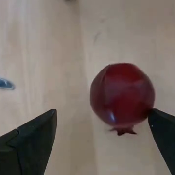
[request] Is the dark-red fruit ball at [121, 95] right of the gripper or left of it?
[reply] Right, judging by the image.
